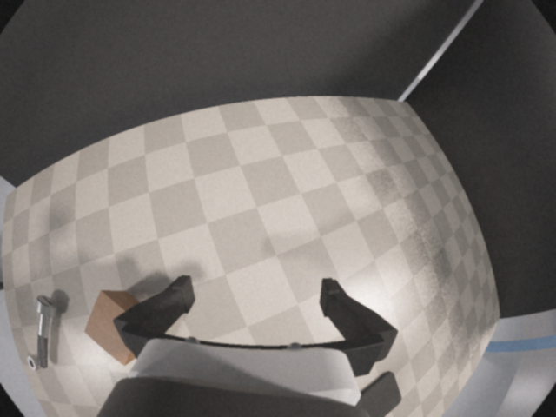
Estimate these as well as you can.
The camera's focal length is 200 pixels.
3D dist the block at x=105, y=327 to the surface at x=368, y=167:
37.7 cm
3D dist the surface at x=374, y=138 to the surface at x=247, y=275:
31.3 cm
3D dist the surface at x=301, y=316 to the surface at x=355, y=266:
8.9 cm
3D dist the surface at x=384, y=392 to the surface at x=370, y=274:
17.0 cm
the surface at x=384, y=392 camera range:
16.1 cm
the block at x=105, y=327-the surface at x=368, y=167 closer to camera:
The block at x=105, y=327
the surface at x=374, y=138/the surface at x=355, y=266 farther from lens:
The surface at x=374, y=138
